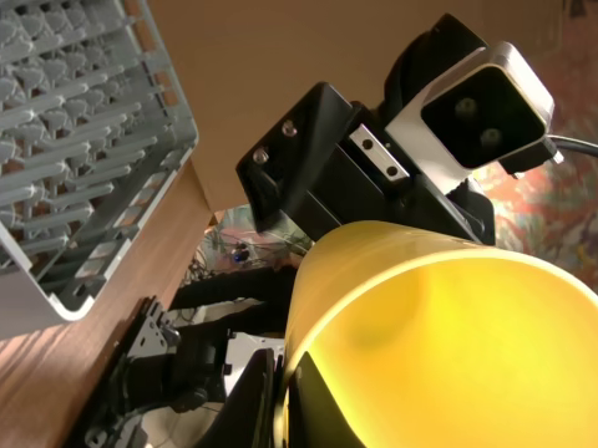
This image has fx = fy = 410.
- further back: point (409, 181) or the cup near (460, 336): point (409, 181)
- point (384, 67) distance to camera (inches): 31
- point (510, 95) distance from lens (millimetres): 174
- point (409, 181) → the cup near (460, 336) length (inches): 4
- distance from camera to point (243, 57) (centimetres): 77
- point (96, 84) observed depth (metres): 0.55
